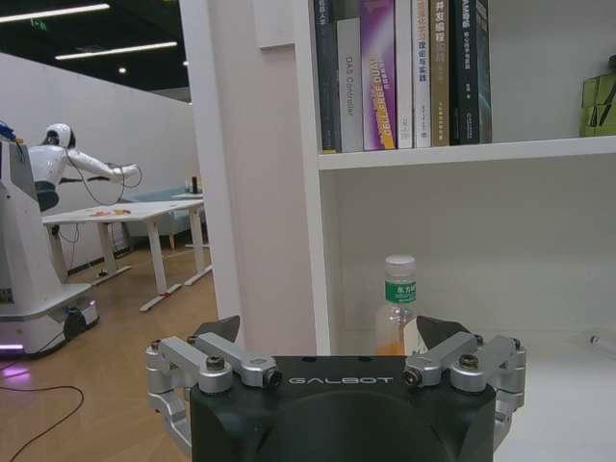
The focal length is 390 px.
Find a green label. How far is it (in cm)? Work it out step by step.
Pixel: (397, 293)
Endpoints: (386, 292), (415, 292)
Apparent span = 415 - 386 = 29 px
Physical span ≈ 3.7 cm
Depth = focal length * physical span / apparent span = 390 * 3.7 / 29 = 49.8 cm
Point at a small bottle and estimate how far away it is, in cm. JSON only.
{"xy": [397, 317], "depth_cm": 50.8}
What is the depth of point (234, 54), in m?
0.69
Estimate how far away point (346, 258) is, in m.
0.73
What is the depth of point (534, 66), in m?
0.61
